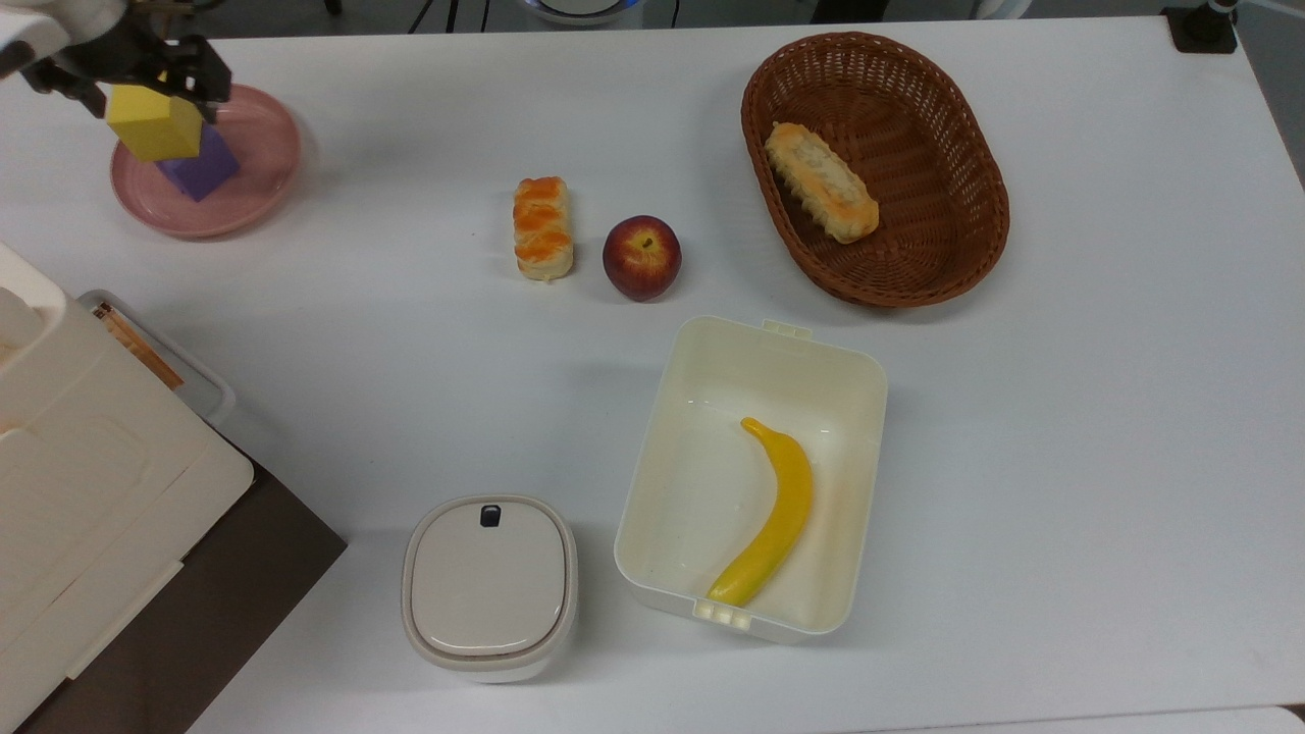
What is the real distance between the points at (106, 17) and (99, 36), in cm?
2.6
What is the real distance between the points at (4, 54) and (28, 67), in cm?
12.9
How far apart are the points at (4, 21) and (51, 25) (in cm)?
2.5
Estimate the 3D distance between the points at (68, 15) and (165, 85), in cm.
13.1
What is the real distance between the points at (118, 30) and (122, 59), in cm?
2.9
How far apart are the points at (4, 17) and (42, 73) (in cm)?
15.2
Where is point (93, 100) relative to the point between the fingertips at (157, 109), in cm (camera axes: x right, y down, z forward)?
-3.9, 0.0, -2.8
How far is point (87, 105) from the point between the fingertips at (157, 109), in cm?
5.2
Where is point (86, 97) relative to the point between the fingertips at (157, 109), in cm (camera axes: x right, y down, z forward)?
-3.8, 0.1, -3.8
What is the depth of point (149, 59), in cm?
69.2
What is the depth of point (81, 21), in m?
0.600
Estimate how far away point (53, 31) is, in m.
0.593
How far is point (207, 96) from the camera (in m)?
0.751
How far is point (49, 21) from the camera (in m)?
0.586
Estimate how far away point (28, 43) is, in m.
0.592
